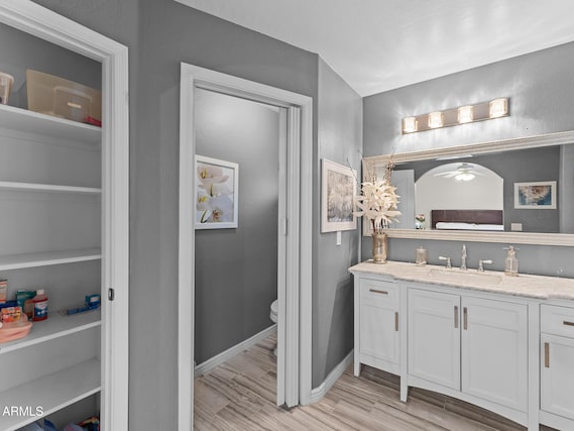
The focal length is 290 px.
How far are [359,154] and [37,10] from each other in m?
2.42

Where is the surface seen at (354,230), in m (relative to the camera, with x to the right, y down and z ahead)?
(0.66, 0.15, 2.81)

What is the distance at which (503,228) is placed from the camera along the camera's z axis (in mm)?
2233

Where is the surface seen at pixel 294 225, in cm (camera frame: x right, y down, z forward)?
(5, 7, 212)

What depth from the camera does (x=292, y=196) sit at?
6.96 ft

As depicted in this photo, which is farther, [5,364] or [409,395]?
[409,395]

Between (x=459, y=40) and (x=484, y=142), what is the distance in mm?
794

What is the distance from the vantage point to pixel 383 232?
2658 mm

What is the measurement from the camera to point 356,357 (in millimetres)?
2415

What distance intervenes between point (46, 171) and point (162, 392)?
4.21ft

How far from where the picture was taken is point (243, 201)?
3.00m

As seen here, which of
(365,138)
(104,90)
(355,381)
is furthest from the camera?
(365,138)

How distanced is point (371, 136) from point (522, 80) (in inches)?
47.1

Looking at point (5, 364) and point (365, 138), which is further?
point (365, 138)

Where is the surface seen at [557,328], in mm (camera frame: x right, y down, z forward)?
(1564, 653, 1650)

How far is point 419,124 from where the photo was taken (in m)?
2.60

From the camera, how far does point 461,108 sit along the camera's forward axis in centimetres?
237

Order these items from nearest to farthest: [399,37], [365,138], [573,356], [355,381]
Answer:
[573,356] → [399,37] → [355,381] → [365,138]

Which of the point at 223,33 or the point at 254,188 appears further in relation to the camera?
the point at 254,188

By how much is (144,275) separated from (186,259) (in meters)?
0.21

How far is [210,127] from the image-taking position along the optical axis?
103 inches

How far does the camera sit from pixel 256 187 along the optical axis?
316 cm

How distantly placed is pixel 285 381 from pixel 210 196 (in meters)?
1.63
